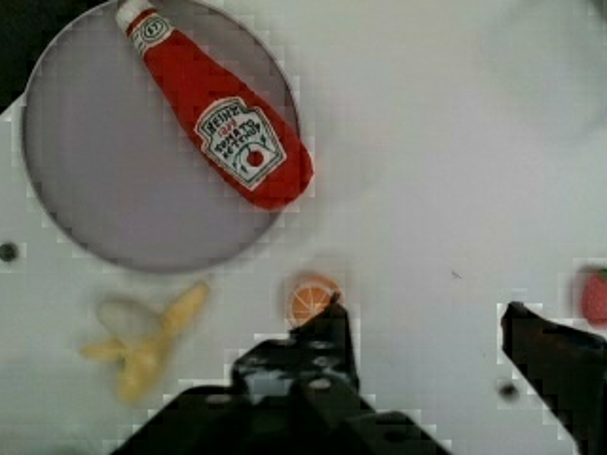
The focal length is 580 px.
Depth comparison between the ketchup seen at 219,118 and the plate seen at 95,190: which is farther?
the plate
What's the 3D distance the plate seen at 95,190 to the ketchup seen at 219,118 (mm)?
150 millimetres
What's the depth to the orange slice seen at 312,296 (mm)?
546 millimetres
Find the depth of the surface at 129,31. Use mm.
501 millimetres
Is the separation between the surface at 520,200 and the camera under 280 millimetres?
no
